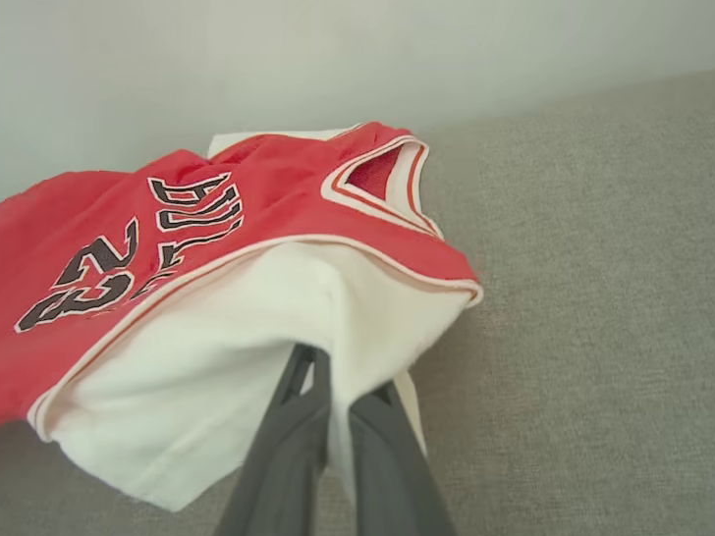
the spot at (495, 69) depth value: 18.6in
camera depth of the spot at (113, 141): 20.8in
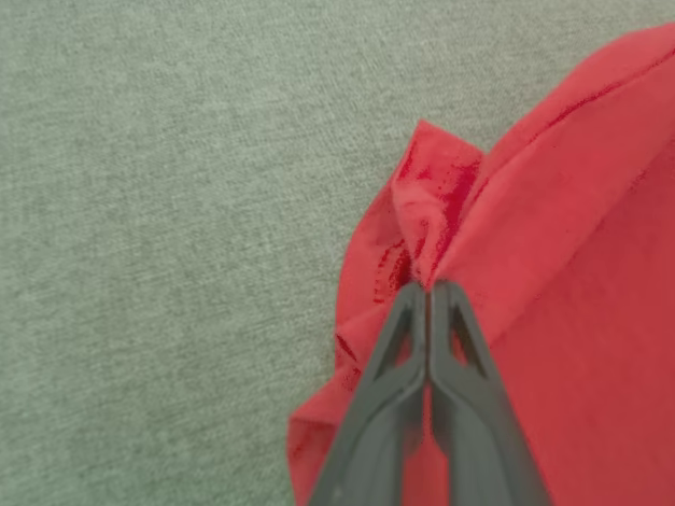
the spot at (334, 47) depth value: 6.6in
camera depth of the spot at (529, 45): 6.7in
